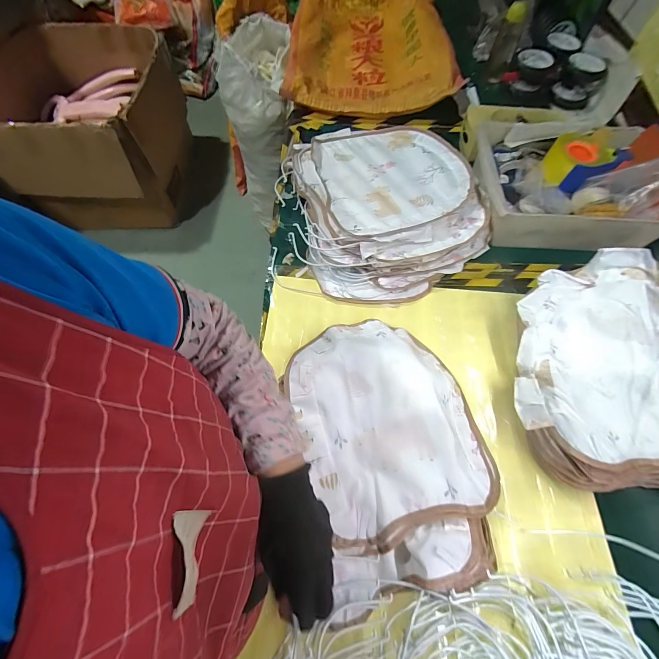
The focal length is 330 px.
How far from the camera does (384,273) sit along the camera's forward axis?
2.462ft

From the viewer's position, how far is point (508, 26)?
1036 millimetres

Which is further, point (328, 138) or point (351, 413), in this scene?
point (328, 138)

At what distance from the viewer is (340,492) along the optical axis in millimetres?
553

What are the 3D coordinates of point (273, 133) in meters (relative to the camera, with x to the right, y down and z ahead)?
(-0.211, -0.732, 1.226)

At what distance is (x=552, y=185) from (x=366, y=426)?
74.3cm

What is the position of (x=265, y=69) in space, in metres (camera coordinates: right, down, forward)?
(-0.247, -1.002, 1.263)

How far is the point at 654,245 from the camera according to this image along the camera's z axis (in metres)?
0.775

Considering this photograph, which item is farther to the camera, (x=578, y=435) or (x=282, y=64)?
(x=282, y=64)

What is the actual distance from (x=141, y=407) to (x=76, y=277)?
98 millimetres

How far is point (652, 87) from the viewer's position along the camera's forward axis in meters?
0.877

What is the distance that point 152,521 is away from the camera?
21.3cm

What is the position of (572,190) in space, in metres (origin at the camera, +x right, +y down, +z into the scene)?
(0.592, -0.338, 0.797)

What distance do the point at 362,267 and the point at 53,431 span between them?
2.144 ft

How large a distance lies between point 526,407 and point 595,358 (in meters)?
0.161

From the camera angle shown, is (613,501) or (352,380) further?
(613,501)

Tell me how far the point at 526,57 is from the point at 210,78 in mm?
1916

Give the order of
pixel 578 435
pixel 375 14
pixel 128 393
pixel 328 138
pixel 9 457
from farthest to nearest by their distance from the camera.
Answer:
pixel 375 14
pixel 328 138
pixel 578 435
pixel 128 393
pixel 9 457

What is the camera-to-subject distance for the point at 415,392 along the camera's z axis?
0.576 metres

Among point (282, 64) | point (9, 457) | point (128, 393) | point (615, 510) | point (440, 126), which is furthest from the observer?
point (282, 64)

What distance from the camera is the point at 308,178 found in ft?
2.741

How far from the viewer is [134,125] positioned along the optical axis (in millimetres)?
1518

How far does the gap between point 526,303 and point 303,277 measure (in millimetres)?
474
